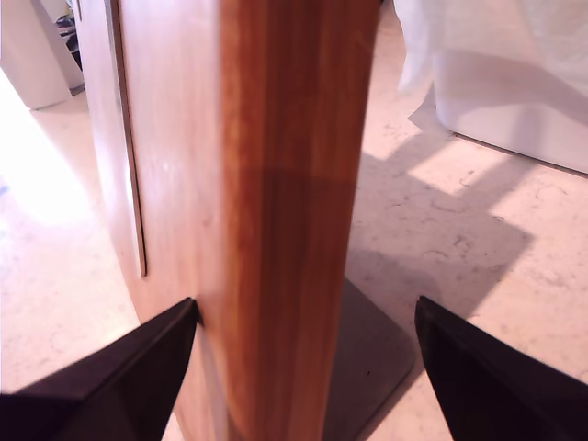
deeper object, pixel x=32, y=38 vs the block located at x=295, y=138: Pixel x=32, y=38.
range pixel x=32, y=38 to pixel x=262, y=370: 32 inches.
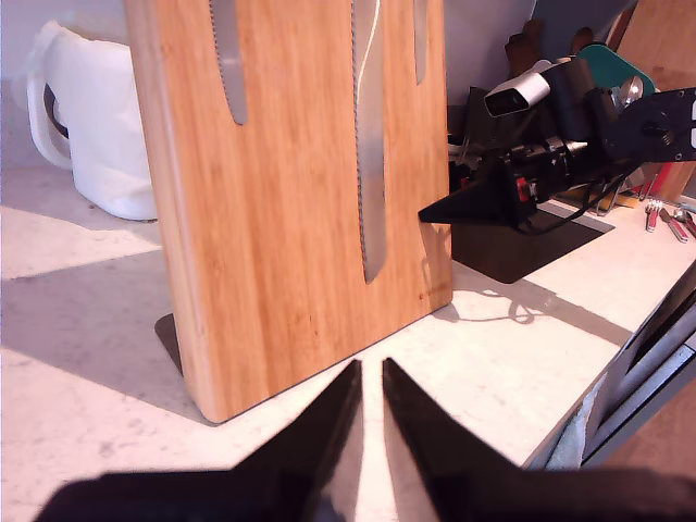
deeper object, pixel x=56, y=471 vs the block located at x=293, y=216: The block located at x=293, y=216.
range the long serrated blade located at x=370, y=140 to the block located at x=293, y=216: 4 inches.
